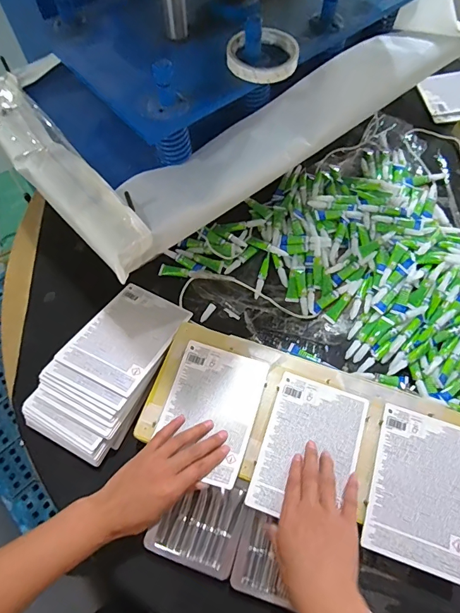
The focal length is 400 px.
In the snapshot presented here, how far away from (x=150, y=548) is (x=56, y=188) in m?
0.455

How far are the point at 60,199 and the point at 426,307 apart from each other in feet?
1.739

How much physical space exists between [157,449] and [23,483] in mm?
513

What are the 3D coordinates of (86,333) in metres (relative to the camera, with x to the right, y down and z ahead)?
(-0.197, 0.037, 0.546)

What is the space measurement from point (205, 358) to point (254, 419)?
10.3 centimetres

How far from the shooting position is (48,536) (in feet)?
1.262

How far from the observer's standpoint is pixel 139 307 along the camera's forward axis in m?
0.595

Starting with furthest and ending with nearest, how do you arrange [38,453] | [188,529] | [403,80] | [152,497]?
[403,80] → [38,453] → [188,529] → [152,497]

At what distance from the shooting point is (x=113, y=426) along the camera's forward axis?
49.2 cm

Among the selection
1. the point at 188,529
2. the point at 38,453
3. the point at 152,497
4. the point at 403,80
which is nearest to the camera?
the point at 152,497

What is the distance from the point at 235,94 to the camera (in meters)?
0.502

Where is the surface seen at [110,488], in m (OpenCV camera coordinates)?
(-0.129, 0.197, 0.430)

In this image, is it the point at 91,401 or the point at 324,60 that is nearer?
the point at 91,401

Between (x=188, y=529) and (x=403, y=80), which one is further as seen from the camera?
(x=403, y=80)

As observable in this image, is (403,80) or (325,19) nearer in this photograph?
(325,19)

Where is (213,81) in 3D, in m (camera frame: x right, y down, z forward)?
(-0.021, -0.287, 0.505)

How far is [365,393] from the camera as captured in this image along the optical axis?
0.520m

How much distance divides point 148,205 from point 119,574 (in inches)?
17.34

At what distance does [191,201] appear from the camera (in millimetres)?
501

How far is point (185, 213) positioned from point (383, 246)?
1.060ft

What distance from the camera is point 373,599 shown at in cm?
45.8

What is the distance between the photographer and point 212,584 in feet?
1.510

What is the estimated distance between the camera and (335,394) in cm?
52.1
